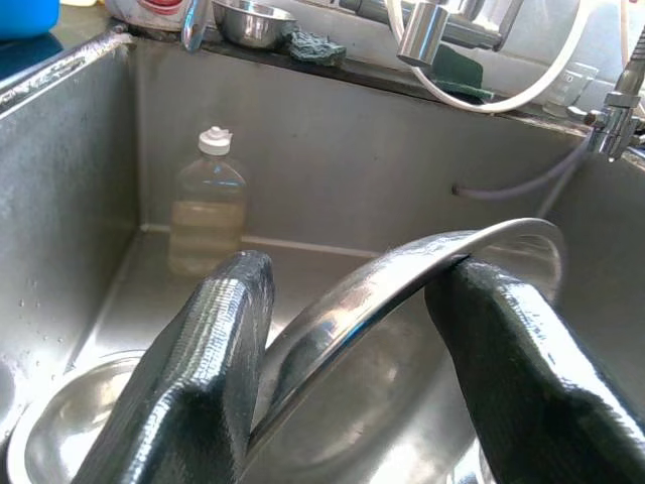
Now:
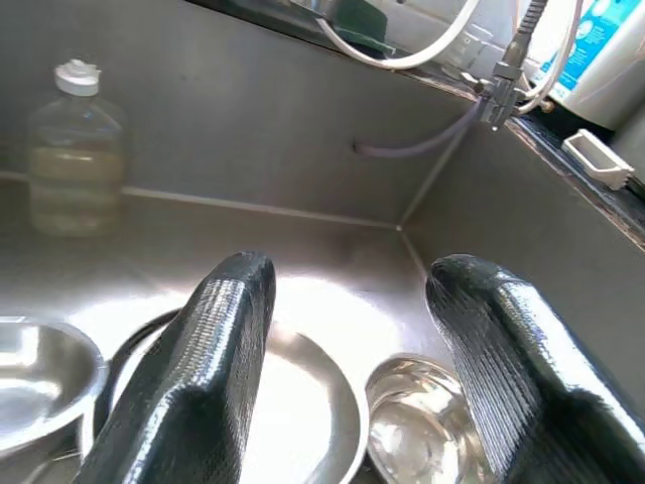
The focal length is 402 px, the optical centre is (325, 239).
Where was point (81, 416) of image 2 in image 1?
hidden
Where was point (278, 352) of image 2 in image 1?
hidden
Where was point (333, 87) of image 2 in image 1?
[432, 134]
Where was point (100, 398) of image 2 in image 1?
hidden
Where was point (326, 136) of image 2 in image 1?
[426, 182]
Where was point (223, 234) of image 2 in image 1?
[328, 278]
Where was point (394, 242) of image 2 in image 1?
hidden
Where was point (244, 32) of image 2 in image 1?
[349, 92]
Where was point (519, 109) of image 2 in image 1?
[639, 138]
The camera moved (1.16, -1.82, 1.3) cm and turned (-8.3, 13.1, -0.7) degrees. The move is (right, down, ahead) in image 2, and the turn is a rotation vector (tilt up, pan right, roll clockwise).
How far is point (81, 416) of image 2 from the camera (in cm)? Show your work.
In image 1: hidden, so can't triangulate
Depth ~ 25.7 cm
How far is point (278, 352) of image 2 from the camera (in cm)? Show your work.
In image 1: hidden, so can't triangulate
Depth ~ 37.5 cm
